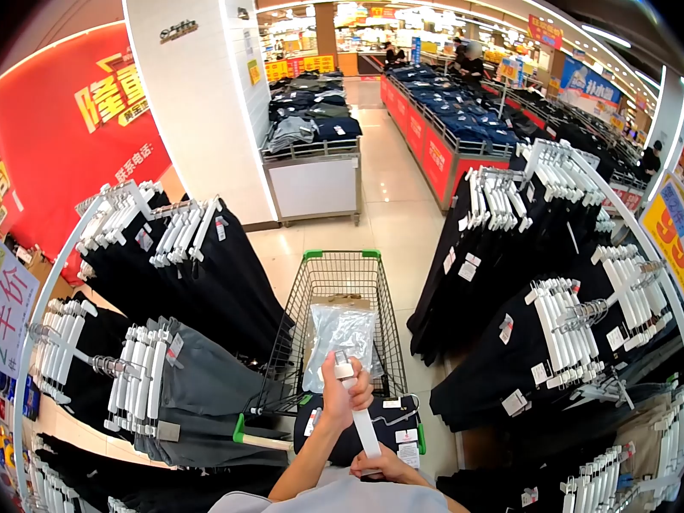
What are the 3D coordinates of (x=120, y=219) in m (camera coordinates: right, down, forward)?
(-0.750, -0.141, 0.642)

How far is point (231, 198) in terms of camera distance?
2199 mm

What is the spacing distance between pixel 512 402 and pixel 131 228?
134.5cm

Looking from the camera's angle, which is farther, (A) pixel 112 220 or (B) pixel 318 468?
(A) pixel 112 220

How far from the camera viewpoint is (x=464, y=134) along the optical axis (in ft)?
6.00

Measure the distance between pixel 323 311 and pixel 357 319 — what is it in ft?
0.57

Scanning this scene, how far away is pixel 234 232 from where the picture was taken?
1.01 metres

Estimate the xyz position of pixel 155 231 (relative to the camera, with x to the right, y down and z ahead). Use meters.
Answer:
(-0.687, -0.103, 0.782)

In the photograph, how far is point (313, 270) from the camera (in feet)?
4.13

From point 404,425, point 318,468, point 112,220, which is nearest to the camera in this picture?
point 318,468

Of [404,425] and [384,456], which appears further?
[404,425]

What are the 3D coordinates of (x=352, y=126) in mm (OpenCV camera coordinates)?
(80, -990, 1813)

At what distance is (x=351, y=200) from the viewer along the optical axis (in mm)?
2163

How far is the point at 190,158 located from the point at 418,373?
2.38 meters

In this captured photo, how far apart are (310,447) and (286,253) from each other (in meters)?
2.07

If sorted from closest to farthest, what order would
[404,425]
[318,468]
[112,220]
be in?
1. [318,468]
2. [404,425]
3. [112,220]

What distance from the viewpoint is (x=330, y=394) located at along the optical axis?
0.38m

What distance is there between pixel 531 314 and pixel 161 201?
1.27 m

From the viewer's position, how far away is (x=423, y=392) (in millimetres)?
1490

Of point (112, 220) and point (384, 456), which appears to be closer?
point (384, 456)

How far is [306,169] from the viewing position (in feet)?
6.40

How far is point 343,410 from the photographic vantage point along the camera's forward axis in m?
0.38

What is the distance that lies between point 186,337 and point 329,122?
5.871 feet
